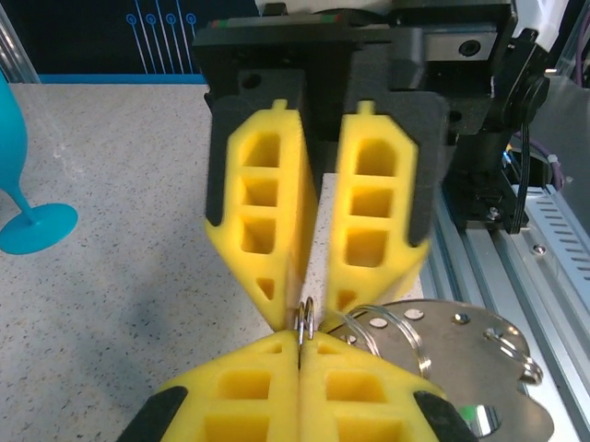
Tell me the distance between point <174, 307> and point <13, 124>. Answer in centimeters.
20.2 centimeters

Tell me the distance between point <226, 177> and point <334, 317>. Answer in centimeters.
4.9 centimeters

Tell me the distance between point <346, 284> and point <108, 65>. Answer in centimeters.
78.7 centimeters

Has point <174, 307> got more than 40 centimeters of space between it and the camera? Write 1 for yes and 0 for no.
0

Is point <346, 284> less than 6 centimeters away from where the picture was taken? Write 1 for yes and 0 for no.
0

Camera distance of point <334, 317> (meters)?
0.092 meters

